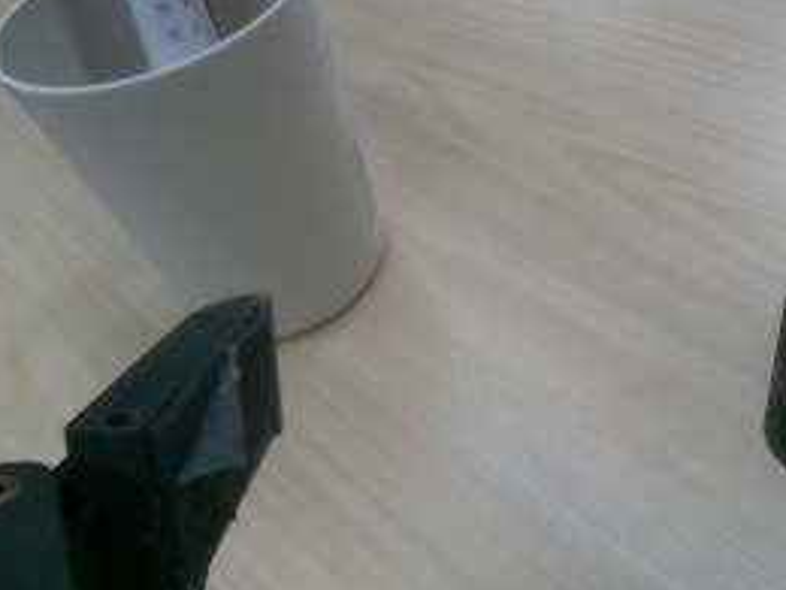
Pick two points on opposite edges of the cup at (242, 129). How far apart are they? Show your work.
Actual span ~ 6.5 cm
Endpoints: (84, 182), (340, 97)
Apparent span = sqrt((340 - 84)**2 + (182 - 97)**2) = 270 px
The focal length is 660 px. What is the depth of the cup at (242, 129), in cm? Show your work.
Depth = focal length * actual span / apparent span = 660 * 6.5 / 270 = 15.9 cm
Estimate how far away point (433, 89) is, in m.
0.28
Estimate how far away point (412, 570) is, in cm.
15.8
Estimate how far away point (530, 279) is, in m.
0.21
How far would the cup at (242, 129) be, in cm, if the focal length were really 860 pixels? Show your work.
Depth = focal length * actual span / apparent span = 860 * 6.5 / 270 = 20.7 cm
